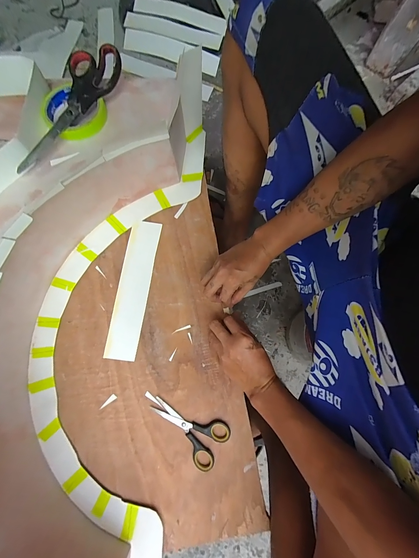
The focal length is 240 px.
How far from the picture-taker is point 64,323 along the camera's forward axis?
44.5cm

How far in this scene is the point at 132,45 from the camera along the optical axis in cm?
89.9

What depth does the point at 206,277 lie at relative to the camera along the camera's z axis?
42.5 cm

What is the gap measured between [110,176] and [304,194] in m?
0.315

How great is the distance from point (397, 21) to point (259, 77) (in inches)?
36.28

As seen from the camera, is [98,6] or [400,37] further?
[98,6]

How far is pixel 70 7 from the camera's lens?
0.939 meters

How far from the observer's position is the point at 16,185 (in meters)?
0.361

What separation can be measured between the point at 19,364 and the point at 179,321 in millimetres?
276

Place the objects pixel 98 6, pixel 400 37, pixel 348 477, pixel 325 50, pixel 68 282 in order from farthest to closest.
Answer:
pixel 98 6 > pixel 400 37 > pixel 68 282 > pixel 325 50 > pixel 348 477

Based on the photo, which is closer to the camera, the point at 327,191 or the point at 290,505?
the point at 327,191

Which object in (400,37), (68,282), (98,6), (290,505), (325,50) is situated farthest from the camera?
(98,6)

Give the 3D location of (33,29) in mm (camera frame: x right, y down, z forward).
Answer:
(-671, -949, 922)

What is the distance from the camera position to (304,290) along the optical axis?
402 mm

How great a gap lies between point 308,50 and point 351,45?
0.997 meters

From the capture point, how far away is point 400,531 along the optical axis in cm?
21.3

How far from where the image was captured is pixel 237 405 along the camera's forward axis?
1.379 ft

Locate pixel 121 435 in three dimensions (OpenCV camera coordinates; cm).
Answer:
(-14.7, 26.2, 40.6)

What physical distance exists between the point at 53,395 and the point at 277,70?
58.6cm

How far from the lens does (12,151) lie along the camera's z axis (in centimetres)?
33.2

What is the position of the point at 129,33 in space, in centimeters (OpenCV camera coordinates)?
(-29.3, -90.2, 88.8)

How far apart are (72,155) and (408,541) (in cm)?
58.1

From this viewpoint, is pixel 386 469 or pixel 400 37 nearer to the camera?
pixel 386 469
